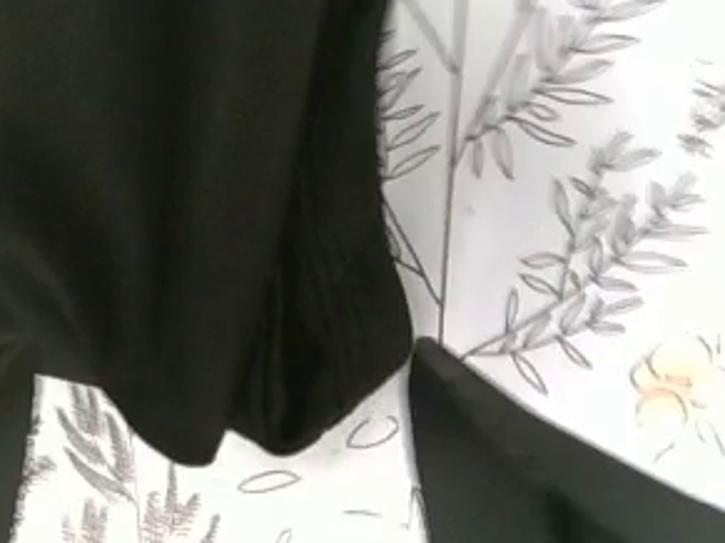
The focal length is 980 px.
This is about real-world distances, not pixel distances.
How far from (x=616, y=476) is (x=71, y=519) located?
0.14 metres

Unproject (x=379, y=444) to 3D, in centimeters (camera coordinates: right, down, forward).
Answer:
(0.3, 3.2, 18.5)

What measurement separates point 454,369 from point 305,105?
0.157ft

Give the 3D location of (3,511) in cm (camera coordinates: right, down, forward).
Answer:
(-4.7, 3.2, 12.4)

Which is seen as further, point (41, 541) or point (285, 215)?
point (41, 541)

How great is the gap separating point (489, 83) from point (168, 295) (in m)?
0.06

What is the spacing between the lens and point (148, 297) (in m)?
0.16

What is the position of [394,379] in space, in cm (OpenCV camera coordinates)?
(0.5, 1.9, 18.0)

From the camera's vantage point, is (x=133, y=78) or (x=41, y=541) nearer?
(x=133, y=78)

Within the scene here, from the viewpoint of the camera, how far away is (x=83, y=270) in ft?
0.54

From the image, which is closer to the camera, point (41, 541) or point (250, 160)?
point (250, 160)

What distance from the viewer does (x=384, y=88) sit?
16.2cm

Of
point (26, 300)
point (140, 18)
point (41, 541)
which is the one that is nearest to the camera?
point (140, 18)

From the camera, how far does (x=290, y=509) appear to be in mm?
194

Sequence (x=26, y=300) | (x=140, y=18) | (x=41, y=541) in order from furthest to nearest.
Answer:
(x=41, y=541)
(x=26, y=300)
(x=140, y=18)

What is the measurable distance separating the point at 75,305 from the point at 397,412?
61mm

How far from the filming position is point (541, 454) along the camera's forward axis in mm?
102

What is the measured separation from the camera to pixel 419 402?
0.469 ft

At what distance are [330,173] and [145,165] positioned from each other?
3.0 centimetres

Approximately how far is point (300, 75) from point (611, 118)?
0.161 feet

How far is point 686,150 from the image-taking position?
15.7cm

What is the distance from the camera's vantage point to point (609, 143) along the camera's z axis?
0.16 m

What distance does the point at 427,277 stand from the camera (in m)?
0.17
